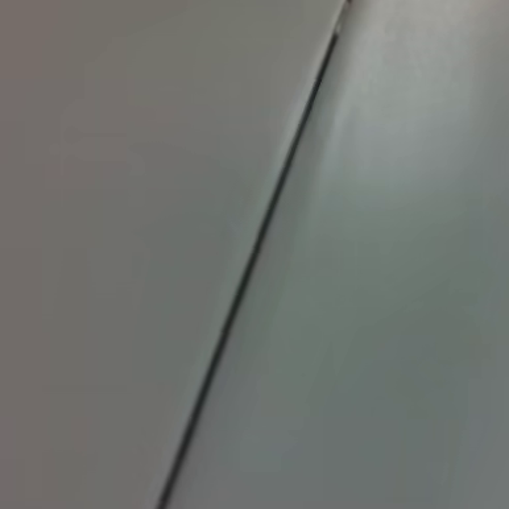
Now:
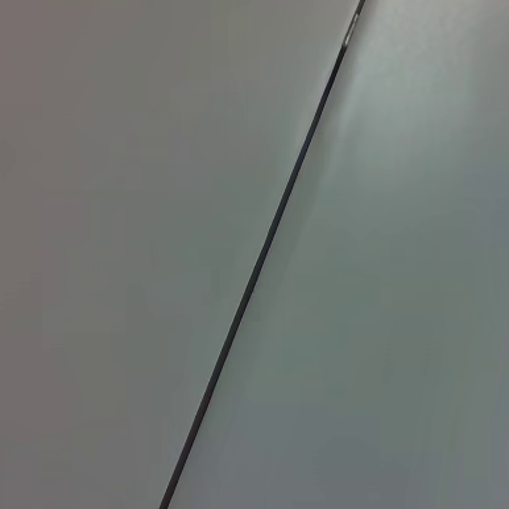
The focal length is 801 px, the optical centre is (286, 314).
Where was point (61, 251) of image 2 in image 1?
[17, 256]
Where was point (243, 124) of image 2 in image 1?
[226, 118]
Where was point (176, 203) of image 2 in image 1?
[151, 203]
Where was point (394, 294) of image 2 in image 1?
[404, 299]
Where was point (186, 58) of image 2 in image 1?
[161, 50]
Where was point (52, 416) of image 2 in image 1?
[3, 445]
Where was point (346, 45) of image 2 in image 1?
[337, 37]
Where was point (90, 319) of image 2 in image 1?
[51, 333]
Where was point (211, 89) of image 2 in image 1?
[190, 81]
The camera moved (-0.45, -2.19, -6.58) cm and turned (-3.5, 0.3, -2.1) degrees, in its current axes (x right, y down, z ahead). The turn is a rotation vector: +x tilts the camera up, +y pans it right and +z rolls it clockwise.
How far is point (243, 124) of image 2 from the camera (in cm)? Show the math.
Match in image 1: (226, 118)
Lens distortion: small
With the camera's turn undone = (226, 118) rotated by (3.5, -0.3, 2.1) degrees = (229, 63)
Shift in y = 63 − 124 = -61 px
Pixels from centre = 63 − 314 = -251 px
Depth = (focal length × move down − pixels from centre × move ahead) ÷ shift = (801 × (-2.19) − (-251) × (-6.58)) ÷ (-61) = (-1754.19 − 1651.58) ÷ (-61) = -3405.77 ÷ (-61) = 55.8 cm
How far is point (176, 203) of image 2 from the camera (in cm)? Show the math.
Match in image 1: (151, 203)
Lens distortion: small
With the camera's turn undone = (151, 203) rotated by (3.5, -0.3, 2.1) degrees = (150, 147)
Shift in y = 147 − 203 = -56 px
Pixels from centre = 147 − 314 = -167 px
Depth = (focal length × move down − pixels from centre × move ahead) ÷ shift = (801 × (-2.19) − (-167) × (-6.58)) ÷ (-56) = (-1754.19 − 1098.86) ÷ (-56) = -2853.05 ÷ (-56) = 50.9 cm
